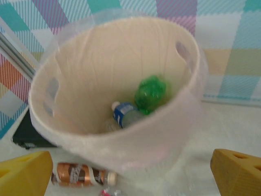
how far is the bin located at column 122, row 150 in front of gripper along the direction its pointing Something like 0.056 m.
